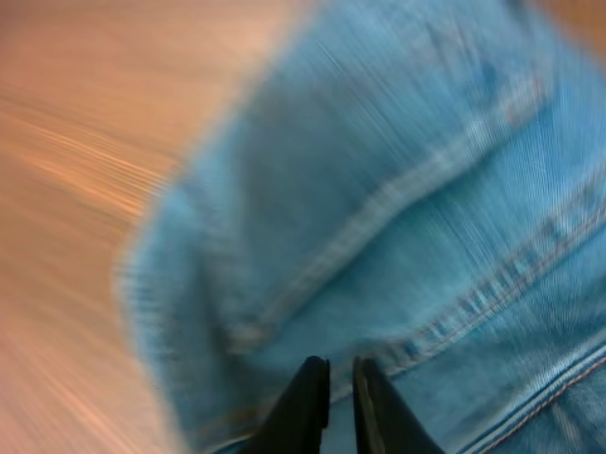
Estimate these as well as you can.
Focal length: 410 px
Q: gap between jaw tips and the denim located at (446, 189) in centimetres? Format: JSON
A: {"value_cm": 10.5}
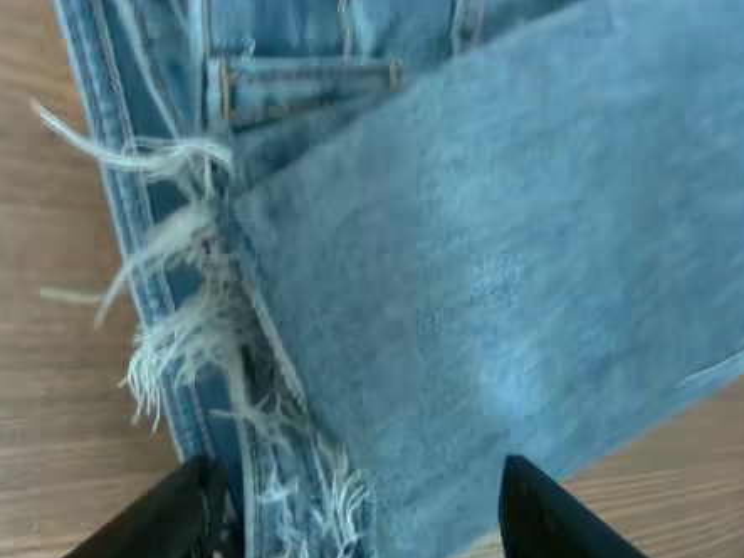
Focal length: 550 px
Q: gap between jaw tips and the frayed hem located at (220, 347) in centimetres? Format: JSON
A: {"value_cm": 6.9}
